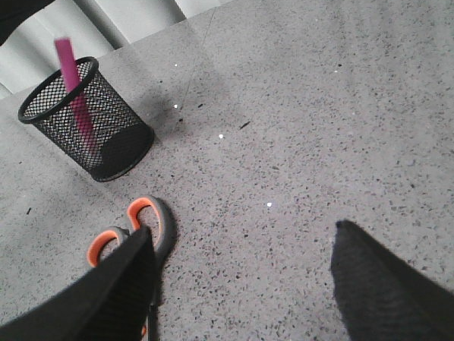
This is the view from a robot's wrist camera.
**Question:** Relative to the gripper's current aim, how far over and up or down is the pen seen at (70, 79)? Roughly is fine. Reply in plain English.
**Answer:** That's 6 in left and 0 in up.

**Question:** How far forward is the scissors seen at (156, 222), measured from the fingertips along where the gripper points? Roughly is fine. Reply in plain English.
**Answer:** Something like 7 in.

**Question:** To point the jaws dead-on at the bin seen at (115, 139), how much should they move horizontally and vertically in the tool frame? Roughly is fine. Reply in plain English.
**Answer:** Aligning the claw with the bin seen at (115, 139) in the gripper's own frame takes 5 in left and 2 in down.

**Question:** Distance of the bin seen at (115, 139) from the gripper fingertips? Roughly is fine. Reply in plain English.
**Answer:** approx 11 in

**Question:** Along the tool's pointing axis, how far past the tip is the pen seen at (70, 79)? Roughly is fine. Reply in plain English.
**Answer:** Around 10 in forward.

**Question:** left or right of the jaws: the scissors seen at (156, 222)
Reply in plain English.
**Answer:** The answer is left.

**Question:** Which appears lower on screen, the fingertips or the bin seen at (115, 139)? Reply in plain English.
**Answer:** The fingertips are lower in the picture.

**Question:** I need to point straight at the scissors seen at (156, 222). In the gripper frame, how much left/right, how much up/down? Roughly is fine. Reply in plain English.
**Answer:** The gripper should go 3 in left and 4 in down.

